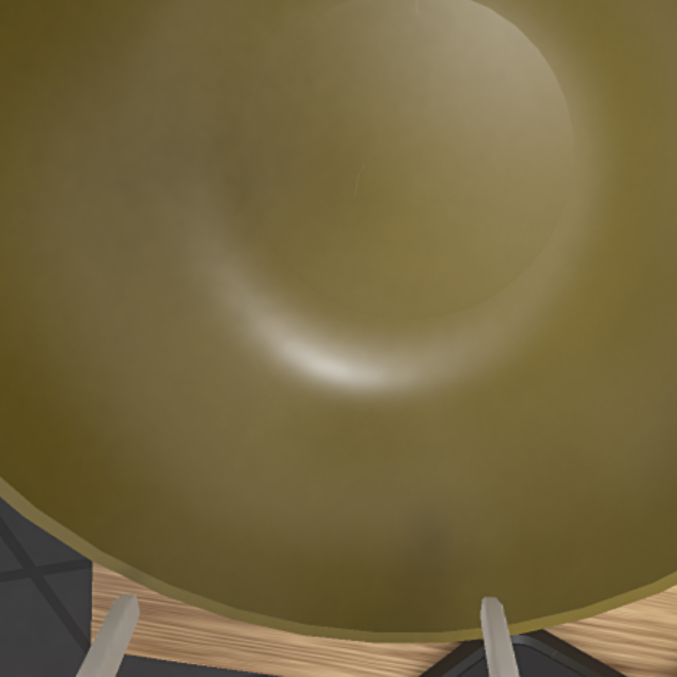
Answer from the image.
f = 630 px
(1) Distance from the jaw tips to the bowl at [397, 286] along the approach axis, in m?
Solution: 0.047 metres.
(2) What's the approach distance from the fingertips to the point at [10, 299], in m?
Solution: 0.022 metres.
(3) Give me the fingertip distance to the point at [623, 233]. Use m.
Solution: 0.084 metres.
